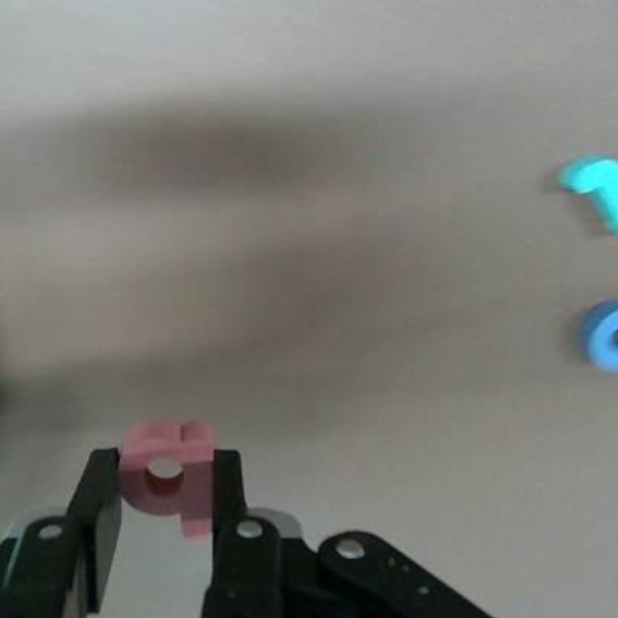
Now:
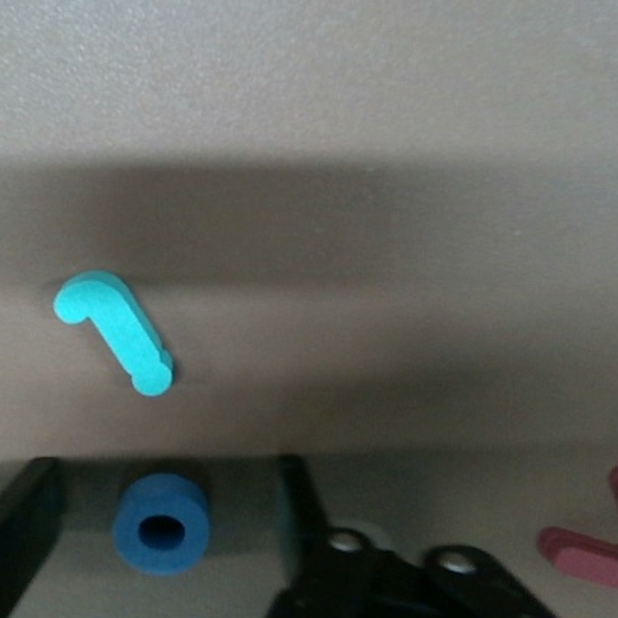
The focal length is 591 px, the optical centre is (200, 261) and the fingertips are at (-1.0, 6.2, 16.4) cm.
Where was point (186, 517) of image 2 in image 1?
out of view
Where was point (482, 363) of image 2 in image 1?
out of view
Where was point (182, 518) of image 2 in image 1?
out of view
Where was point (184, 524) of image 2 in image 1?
out of view
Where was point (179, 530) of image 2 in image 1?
out of view
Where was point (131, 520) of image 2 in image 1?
[603, 333]
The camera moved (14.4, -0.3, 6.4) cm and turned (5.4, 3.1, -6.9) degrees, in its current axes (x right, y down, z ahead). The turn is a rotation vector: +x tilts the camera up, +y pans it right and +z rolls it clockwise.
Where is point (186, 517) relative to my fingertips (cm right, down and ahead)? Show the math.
Match in image 1: out of view, so can't triangulate
Depth by eye ≈ 14.5 cm
Right of the camera = (x - centre x) × depth / focal length = (186 - 200) × 14.5 / 591 = -0.3 cm
Down from the camera = (y - centre y) × depth / focal length = (517 - 261) × 14.5 / 591 = 6.3 cm
From the fingertips = (right, down, depth) - fingertips = (-0.3, 6.3, 14.5) - (-1.0, 6.2, 16.4) = (0.7, 0.1, -1.9) cm
Is that point where the fingertips would close? yes
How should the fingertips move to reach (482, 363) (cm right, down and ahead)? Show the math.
Match in image 1: out of view, so can't triangulate
Depth by eye ≈ 14.4 cm
Right of the camera = (x - centre x) × depth / focal length = (482 - 200) × 14.4 / 591 = 6.9 cm
Down from the camera = (y - centre y) × depth / focal length = (363 - 261) × 14.4 / 591 = 2.5 cm
From the fingertips = (right, down, depth) - fingertips = (6.9, 2.5, 14.4) - (-1.0, 6.2, 16.4) = (7.9, -3.7, -2.0) cm
Is that point where the fingertips would close? no
